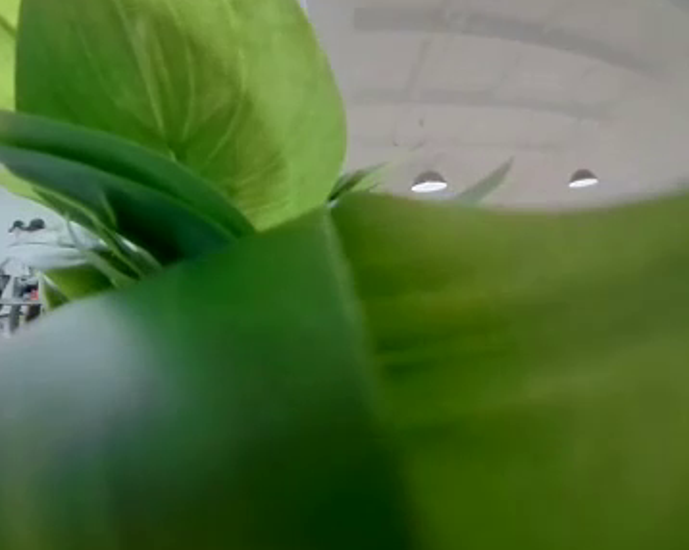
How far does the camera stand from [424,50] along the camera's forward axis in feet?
10.359

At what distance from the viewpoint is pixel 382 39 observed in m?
2.930

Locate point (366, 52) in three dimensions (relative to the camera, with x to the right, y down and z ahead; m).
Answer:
(0.444, -2.711, 3.133)

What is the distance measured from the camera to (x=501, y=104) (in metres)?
4.231

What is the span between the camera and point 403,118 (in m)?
4.575

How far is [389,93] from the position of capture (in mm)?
3959

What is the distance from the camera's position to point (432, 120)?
4.666 metres

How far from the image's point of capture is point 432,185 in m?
4.235

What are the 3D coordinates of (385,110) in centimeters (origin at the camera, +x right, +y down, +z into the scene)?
(77.5, -256.3, 434.7)

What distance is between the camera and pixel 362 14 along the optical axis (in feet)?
8.331

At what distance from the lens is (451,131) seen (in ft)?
16.442

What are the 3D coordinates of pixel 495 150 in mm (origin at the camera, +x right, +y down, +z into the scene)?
(3186, -2393, 5681)
